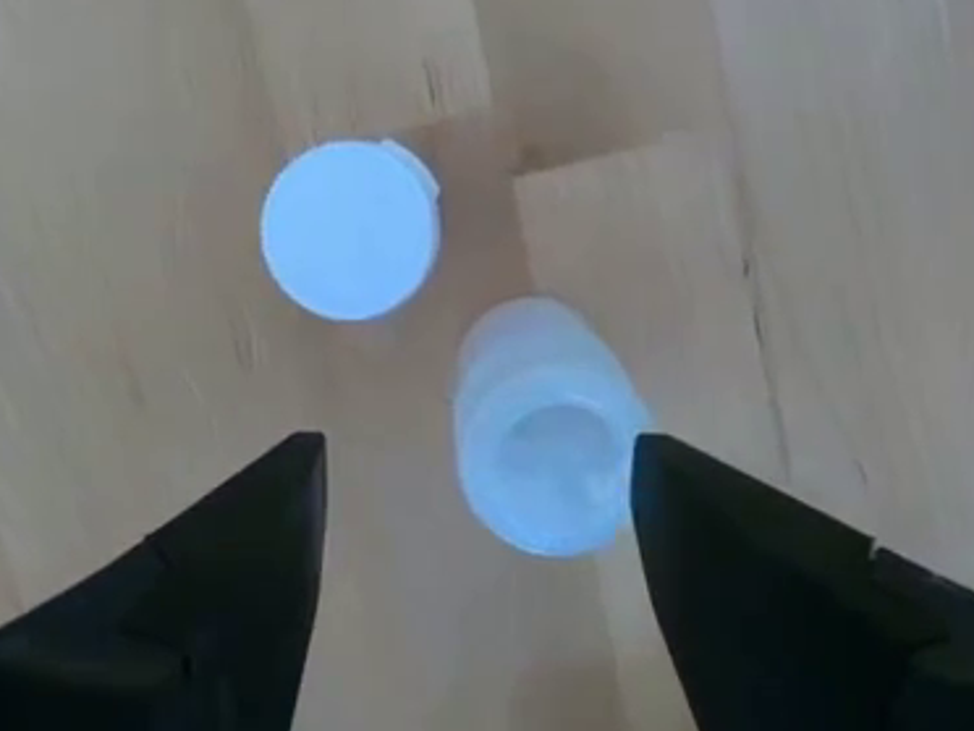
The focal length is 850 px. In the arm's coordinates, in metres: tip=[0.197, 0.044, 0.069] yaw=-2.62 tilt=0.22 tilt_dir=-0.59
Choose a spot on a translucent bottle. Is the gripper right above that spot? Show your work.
Translucent bottle: at (543, 428)
Going straight down, the gripper lands at: (485, 421)
Gap right in the image ≈ 0.008 m
Gap up in the image ≈ -0.001 m
Image right, in the arm's axes = (cos(yaw), sin(yaw)) = (cos(-2.62), sin(-2.62)) = (-0.867, -0.498)
Image up, in the arm's axes = (-sin(yaw), cos(yaw)) = (0.498, -0.867)
Move = gap right × image right + gap up × image up = 0.008 × (-0.867, -0.498) + (-0.001) × (0.498, -0.867) = (-0.007, -0.003) m
Goal = tip + move = (0.197, 0.044) + (-0.007, -0.003) = (0.190, 0.041) m
Length of the move = √((-0.007)² + (-0.003)²) = 0.008 m
Lined up (within 0.02 m)? 0.008 < 0.02, so yes
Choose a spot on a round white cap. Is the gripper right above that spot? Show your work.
Round white cap: at (349, 229)
Going straight down, the gripper lands at: (485, 421)
Gap right in the image ≈ -0.020 m
Gap up in the image ≈ 0.029 m
Image right, in the arm's axes = (cos(yaw), sin(yaw)) = (cos(-2.62), sin(-2.62)) = (-0.867, -0.498)
Image up, in the arm's axes = (-sin(yaw), cos(yaw)) = (0.498, -0.867)
Move = gap right × image right + gap up × image up = -0.020 × (-0.867, -0.498) + 0.029 × (0.498, -0.867) = (0.032, -0.015) m
Goal = tip + move = (0.197, 0.044) + (0.032, -0.015) = (0.229, 0.029) m
Length of the move = √(0.032² + (-0.015)²) = 0.035 m
Lined up (within 0.02 m)? 0.035 ≥ 0.02, so no
